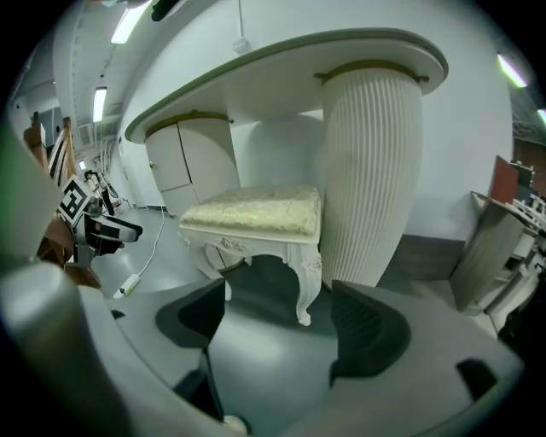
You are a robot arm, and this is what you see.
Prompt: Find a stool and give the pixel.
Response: [256, 220]

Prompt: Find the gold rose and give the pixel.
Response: This photo doesn't show any gold rose.

